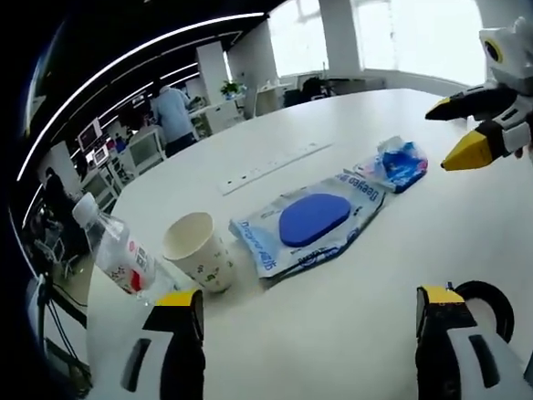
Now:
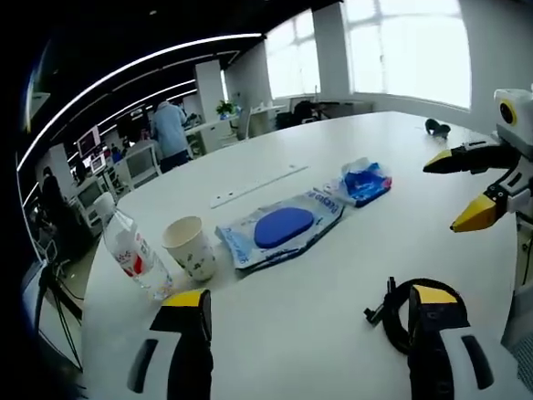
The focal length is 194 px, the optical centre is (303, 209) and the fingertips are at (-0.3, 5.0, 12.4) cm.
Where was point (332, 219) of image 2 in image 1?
[373, 208]
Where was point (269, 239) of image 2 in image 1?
[299, 236]
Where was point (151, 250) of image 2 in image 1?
[150, 259]
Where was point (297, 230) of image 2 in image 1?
[332, 223]
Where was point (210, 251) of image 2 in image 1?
[225, 257]
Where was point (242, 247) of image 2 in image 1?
[266, 248]
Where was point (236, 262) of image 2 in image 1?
[261, 268]
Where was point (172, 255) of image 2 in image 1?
[179, 267]
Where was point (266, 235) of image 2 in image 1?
[293, 230]
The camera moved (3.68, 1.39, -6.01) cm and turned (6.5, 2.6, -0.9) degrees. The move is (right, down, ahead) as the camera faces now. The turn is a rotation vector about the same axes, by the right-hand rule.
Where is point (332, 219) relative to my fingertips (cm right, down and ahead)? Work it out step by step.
Match in image 1: (373, 208)
Lens distortion: too large to triangulate
Depth ≈ 32.5 cm
Right of the camera = (x - centre x) · depth / focal length = (332 - 303) · 32.5 / 194 = 4.9 cm
Down from the camera = (y - centre y) · depth / focal length = (219 - 209) · 32.5 / 194 = 1.7 cm
From the fingertips = (right, down, depth) - fingertips = (4.9, 1.7, 32.5) - (-0.3, 5.0, 12.4) = (5.2, -3.3, 20.1) cm
Between the fingers? no
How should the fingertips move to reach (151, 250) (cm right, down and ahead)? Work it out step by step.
Match in image 1: (150, 259)
Lens distortion: large, but it has little effect on this depth
Corrected for the turn = (150, 259) rotated by (-6.5, -2.6, 0.9) degrees = (128, 283)
Shift in y = 283 - 250 = 33 px
Pixels from centre = 283 - 209 = 74 px
Depth = (focal length · move down - pixels from centre · move ahead) / shift = (194 · 1.39 - 74 · (-6.01)) / 33 = (269.66 - (-444.74)) / 33 = 714.4 / 33 = 21.6 cm
Right of the camera ≈ -22.7 cm
Down from the camera ≈ 6.1 cm
From the fingertips = (right, down, depth) - fingertips = (-22.7, 6.1, 21.6) - (-0.3, 5.0, 12.4) = (-22.4, 1.1, 9.2) cm
Between the fingers? no
